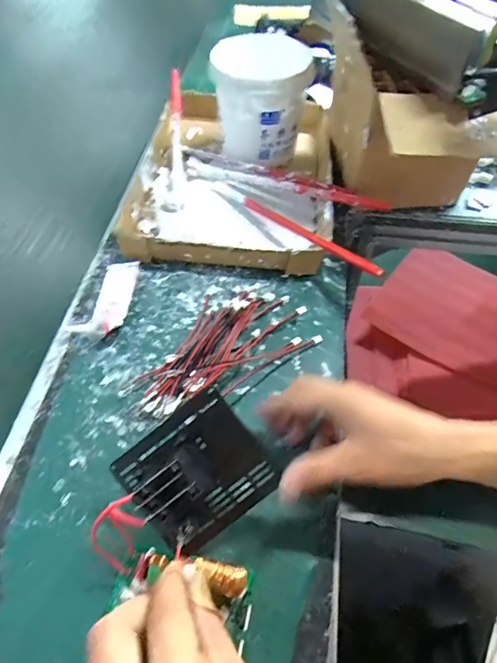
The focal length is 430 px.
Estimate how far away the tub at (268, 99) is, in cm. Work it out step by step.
Endpoints: (263, 33), (263, 165)
Real size ≈ 17.2 cm
Apparent size = 165 − 33 = 132 px
Depth = focal length × real size ÷ apparent size = 430 × 17.2 ÷ 132 = 56.0 cm
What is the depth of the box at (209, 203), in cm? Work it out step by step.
Endpoints: (116, 222), (332, 221)
Real size ≈ 28.4 cm
Apparent size = √((332 − 116)² + (222 − 221)²) = 216 px
Depth = focal length × real size ÷ apparent size = 430 × 28.4 ÷ 216 = 56.5 cm
